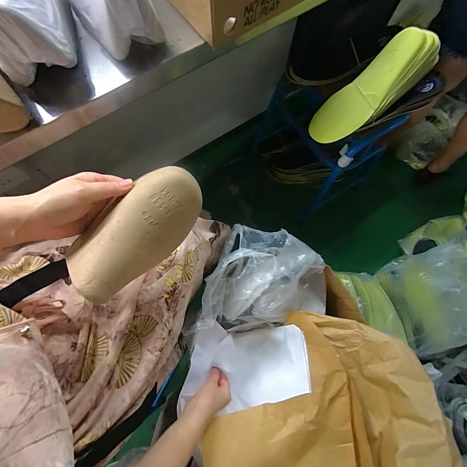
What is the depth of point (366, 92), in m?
0.574
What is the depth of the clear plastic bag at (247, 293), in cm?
61.1
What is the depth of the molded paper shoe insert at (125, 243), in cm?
32.3
